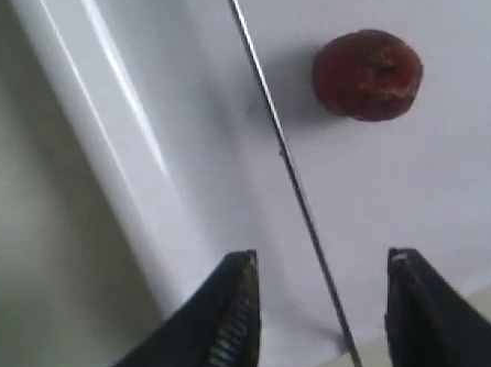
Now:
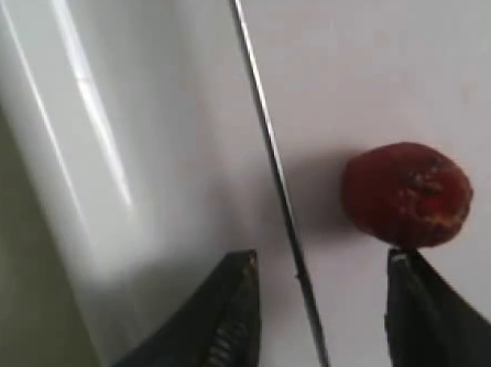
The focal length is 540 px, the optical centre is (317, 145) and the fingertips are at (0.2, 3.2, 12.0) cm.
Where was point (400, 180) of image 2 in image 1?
[358, 61]
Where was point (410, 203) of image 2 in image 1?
[367, 79]
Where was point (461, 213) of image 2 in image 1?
[413, 85]
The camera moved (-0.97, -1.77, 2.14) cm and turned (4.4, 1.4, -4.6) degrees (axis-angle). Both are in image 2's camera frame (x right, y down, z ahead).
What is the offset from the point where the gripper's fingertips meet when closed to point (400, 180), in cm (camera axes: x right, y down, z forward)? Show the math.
In image 1: (358, 61)
Lens distortion: small
Corrected for the turn = (358, 61) rotated by (-4.4, -1.4, 4.6) degrees = (349, 106)
Parallax in y = 106 - 180 = -74 px
Pixels from centre = 106 - 145 = -39 px
Depth = (focal length * move down - pixels from centre * move ahead) / parallax = (540 * (-1.77) - (-39) * 2.14) / (-74) = (-955.8 - (-83.46)) / (-74) = -872.34 / (-74) = 11.8 cm
Right of the camera = (x - centre x) * depth / focal length = (400 - 317) * 11.8 / 540 = 1.8 cm
Down from the camera = (y - centre y) * depth / focal length = (180 - 145) * 11.8 / 540 = 0.8 cm
From the fingertips = (right, down, depth) - fingertips = (1.8, 0.8, 11.8) - (0.2, 3.2, 12.0) = (1.6, -2.4, -0.2) cm
Between the fingers? no
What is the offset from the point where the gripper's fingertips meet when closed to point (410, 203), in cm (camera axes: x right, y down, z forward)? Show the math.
In image 1: (367, 79)
Lens distortion: small
Corrected for the turn = (367, 79) rotated by (-4.4, -1.4, 4.6) degrees = (357, 124)
Parallax in y = 124 - 203 = -79 px
Pixels from centre = 124 - 145 = -21 px
Depth = (focal length * move down - pixels from centre * move ahead) / parallax = (540 * (-1.77) - (-21) * 2.14) / (-79) = (-955.8 - (-44.94)) / (-79) = -910.86 / (-79) = 11.5 cm
Right of the camera = (x - centre x) * depth / focal length = (410 - 317) * 11.5 / 540 = 2.0 cm
Down from the camera = (y - centre y) * depth / focal length = (203 - 145) * 11.5 / 540 = 1.2 cm
From the fingertips = (right, down, depth) - fingertips = (2.0, 1.2, 11.5) - (0.2, 3.2, 12.0) = (1.8, -2.0, -0.5) cm
Between the fingers? no
